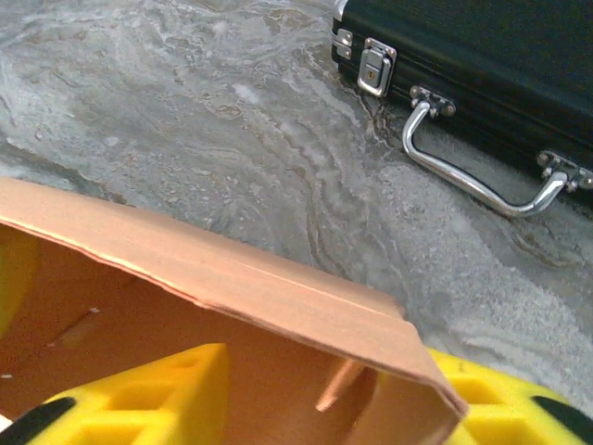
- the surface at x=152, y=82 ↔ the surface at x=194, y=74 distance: 1.5 in
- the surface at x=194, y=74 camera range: 12.7 in
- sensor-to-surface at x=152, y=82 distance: 12.6 in
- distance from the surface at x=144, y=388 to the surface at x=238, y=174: 7.9 in
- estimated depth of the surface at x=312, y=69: 12.7 in
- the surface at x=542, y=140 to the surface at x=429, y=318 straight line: 5.1 in
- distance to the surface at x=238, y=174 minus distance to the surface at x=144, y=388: 7.4 in
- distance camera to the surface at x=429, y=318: 7.9 in
